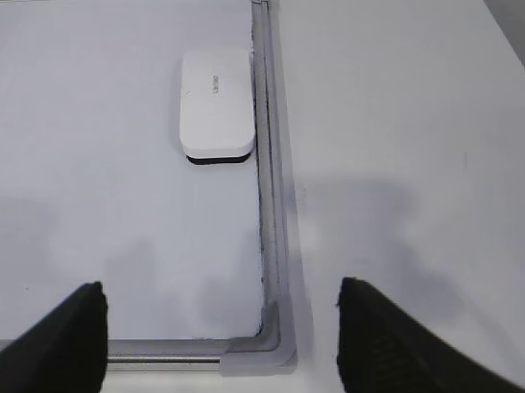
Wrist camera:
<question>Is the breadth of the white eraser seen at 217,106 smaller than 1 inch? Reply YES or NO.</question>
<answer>NO</answer>
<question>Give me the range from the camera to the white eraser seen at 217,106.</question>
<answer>About 15.8 inches from the camera.</answer>
